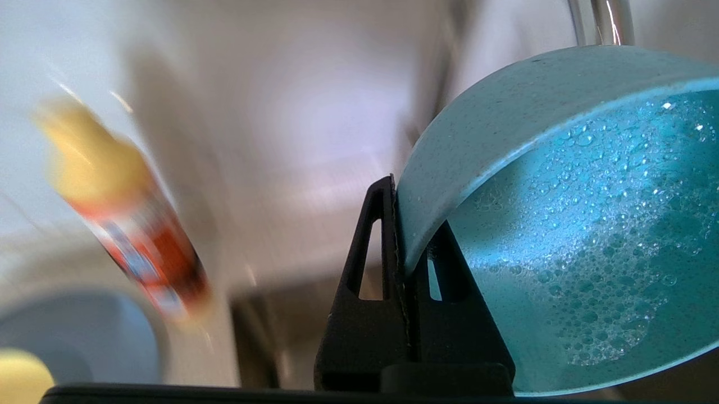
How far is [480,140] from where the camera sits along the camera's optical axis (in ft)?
0.285

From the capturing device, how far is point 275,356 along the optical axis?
42.7 centimetres

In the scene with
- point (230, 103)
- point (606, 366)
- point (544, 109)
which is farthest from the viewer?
point (230, 103)

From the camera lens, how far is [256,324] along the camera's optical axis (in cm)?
41.7

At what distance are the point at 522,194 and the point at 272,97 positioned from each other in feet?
0.936

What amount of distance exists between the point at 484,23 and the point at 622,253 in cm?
32.7

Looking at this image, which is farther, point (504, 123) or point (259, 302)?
point (259, 302)

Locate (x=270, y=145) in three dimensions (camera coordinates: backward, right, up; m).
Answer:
(-0.407, -0.101, 0.068)

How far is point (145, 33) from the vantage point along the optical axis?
0.297 m

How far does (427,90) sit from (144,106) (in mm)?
294

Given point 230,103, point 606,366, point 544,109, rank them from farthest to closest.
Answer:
1. point 230,103
2. point 606,366
3. point 544,109

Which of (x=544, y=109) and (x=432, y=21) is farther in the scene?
(x=432, y=21)

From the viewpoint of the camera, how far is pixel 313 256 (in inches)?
18.57

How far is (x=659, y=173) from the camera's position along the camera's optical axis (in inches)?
5.27

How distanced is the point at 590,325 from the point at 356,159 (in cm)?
34.7

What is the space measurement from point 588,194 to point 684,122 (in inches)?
1.62

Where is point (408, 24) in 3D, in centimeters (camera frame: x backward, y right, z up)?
(-36.7, 4.7, 18.2)

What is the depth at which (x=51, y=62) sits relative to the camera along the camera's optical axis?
0.289m

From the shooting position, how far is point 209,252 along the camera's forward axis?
459 mm

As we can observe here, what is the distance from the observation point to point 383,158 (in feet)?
1.561

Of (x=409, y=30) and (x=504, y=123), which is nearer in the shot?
(x=504, y=123)

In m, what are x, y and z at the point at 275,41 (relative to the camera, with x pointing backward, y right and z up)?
(-0.335, -0.079, 0.152)

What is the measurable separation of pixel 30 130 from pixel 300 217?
280mm
